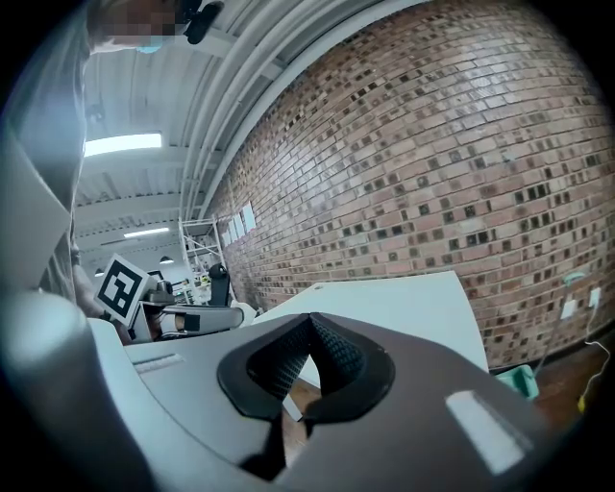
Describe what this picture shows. A fisheye view past a dark gripper shows a white surface beside a brick wall, with a person at the left edge, a black-and-white square marker, and a ceiling with pipes and lights.
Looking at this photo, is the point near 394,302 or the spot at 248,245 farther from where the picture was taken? Comparing the spot at 248,245 and the point near 394,302, the more distant object is the spot at 248,245.
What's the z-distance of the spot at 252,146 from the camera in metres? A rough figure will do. The distance from the camera to the spot at 252,146 is 1.3 m.
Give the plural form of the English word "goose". The plural of "goose" is "geese".
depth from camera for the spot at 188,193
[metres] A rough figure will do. From where the picture was taken, the spot at 188,193 is about 2.5 m away.
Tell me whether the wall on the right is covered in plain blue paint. No, the wall on the right is made of exposed bricks.
